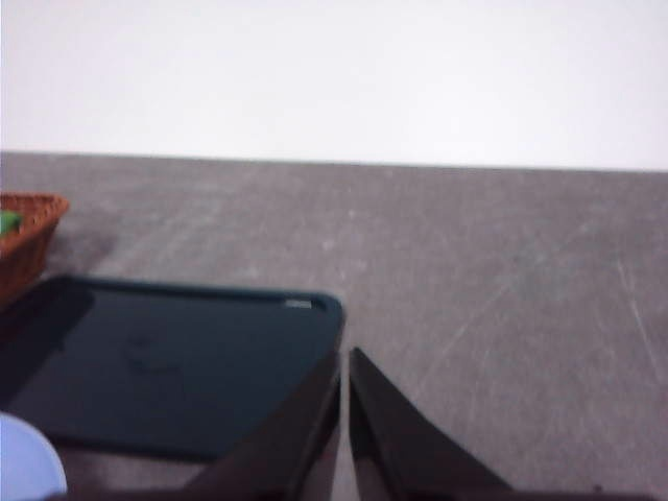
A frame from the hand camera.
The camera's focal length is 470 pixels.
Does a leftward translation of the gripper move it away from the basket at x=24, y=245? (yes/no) no
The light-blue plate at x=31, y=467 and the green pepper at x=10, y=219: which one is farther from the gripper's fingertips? the green pepper
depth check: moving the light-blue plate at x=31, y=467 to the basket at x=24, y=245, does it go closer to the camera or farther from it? farther
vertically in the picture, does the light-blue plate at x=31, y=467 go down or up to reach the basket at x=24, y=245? up
